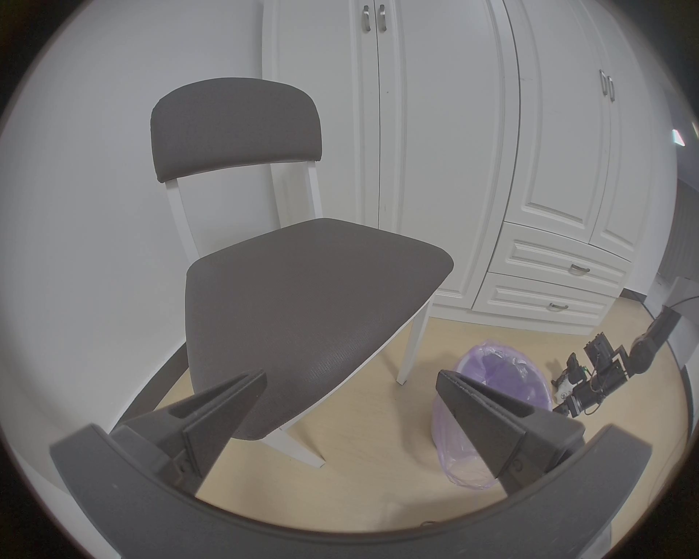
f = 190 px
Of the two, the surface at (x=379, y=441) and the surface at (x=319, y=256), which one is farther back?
the surface at (x=379, y=441)
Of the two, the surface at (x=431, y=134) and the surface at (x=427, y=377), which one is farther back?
the surface at (x=427, y=377)
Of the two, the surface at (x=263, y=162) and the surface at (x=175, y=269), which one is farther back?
the surface at (x=175, y=269)
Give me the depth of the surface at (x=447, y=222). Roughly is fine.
approximately 53 cm
